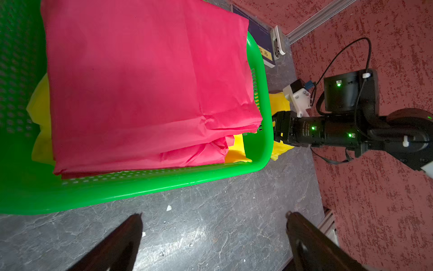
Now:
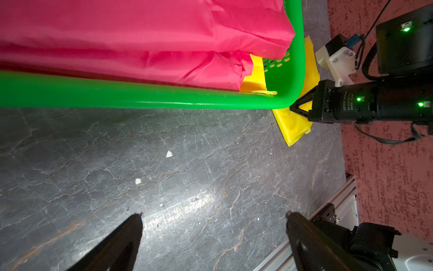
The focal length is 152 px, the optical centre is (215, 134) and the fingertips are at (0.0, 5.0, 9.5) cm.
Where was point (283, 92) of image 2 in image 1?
[257, 158]
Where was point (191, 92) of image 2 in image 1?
[191, 173]
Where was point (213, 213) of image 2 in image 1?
[204, 258]
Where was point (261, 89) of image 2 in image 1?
[241, 157]
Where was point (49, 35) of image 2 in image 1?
[109, 157]
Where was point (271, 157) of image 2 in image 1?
[254, 201]
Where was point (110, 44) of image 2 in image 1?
[141, 153]
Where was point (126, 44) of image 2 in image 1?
[150, 151]
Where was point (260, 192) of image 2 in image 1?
[245, 234]
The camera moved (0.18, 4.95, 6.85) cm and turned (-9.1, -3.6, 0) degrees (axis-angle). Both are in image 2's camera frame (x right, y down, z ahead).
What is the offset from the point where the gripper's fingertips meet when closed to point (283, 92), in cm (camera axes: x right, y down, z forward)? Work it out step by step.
Match in image 1: (257, 158)
Lens distortion: small, but non-square pixels can throw off triangulation
Depth by eye: about 21.2 cm
Right of the camera: about 9.5 cm
Down from the camera: about -5.4 cm
From the fingertips = (right, down, depth) - fingertips = (9.5, -5.4, 21.2) - (0.0, 5.0, 9.5) = (9.5, -10.4, 11.7) cm
Is that point where the fingertips would close? no
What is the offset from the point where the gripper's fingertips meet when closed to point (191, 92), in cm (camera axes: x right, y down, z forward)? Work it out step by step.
Match in image 1: (191, 173)
Lens distortion: small, but non-square pixels can throw off triangulation
Depth by eye: about 12.8 cm
Right of the camera: about -2.0 cm
Down from the camera: about -3.3 cm
From the fingertips = (right, down, depth) - fingertips = (-2.0, -3.3, 12.8) - (0.0, 5.0, 9.5) = (-2.0, -8.3, 3.3) cm
Is that point where the fingertips would close? no
